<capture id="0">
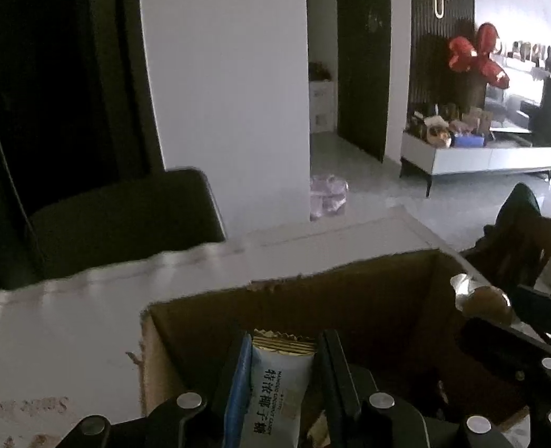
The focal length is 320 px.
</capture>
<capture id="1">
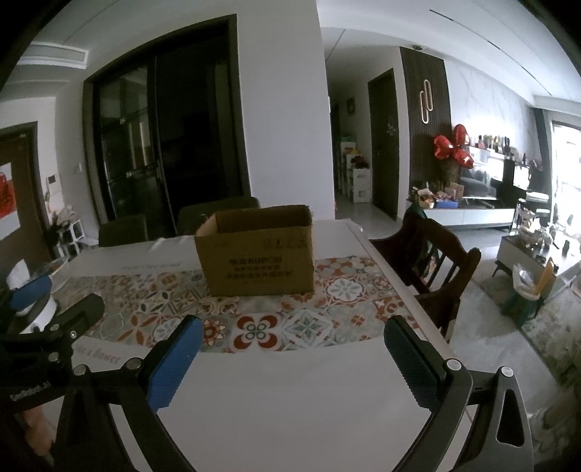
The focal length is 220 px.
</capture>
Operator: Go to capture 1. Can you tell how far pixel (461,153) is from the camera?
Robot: 181 cm
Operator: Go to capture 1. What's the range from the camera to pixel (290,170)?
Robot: 148 cm
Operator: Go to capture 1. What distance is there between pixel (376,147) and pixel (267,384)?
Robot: 357 cm
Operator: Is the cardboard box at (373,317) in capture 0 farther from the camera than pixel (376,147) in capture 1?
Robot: No
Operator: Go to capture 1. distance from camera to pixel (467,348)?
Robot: 100 cm
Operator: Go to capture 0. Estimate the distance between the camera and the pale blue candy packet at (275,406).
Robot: 10 cm
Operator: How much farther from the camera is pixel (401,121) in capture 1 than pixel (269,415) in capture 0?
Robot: 203 cm
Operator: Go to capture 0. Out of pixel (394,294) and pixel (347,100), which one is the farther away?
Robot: Pixel (347,100)
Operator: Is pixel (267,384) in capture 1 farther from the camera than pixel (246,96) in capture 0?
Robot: No
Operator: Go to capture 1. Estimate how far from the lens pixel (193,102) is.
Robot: 133 cm
